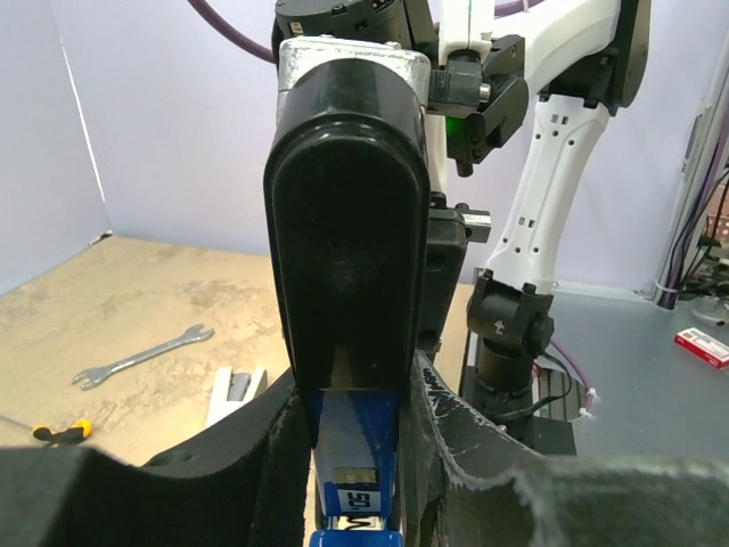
the point at column 328, row 180 camera range (millimetres):
72
more distant of the point at column 648, row 155 / the point at column 83, row 207:
point at column 83, row 207
depth reading for the point at column 220, row 161 (millimetres):
863
the point at column 226, row 376 to the point at column 648, row 155 straight line (millimetres):
648
range the point at column 83, row 207 to the point at column 44, row 246 (millimetres):
108
further back: the point at column 226, row 376 or the point at column 44, row 246:
point at column 44, row 246
